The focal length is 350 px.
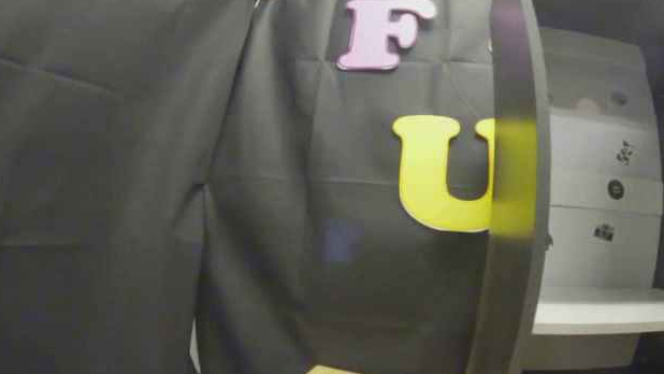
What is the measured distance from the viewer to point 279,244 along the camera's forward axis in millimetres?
911

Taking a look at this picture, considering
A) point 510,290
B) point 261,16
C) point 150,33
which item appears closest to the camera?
point 510,290

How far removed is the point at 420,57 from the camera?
92.2cm

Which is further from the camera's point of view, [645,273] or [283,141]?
[283,141]

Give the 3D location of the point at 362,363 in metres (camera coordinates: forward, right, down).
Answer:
(0.805, 0.074, 0.536)

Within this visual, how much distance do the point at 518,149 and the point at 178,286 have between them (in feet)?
2.884

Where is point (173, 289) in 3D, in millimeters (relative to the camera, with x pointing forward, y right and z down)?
(827, -438, 305)

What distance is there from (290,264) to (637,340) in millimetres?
876

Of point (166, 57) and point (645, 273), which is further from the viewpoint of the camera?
point (166, 57)

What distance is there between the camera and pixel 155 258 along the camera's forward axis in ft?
2.583

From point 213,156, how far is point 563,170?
3.029 feet

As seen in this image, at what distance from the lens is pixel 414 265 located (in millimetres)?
798

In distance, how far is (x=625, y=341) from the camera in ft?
1.386

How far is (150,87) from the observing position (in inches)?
31.10

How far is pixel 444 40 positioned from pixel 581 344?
969 mm

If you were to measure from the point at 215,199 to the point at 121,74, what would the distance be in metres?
0.487

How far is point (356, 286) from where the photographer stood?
33.02 inches

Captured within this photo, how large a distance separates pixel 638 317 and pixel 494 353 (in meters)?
0.204

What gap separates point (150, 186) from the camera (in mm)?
800

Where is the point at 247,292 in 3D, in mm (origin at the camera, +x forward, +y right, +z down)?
(922, -247, 339)

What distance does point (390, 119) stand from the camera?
897 millimetres

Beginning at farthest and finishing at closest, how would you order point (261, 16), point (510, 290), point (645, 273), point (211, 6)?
point (261, 16), point (211, 6), point (645, 273), point (510, 290)

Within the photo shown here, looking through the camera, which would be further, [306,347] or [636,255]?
[306,347]
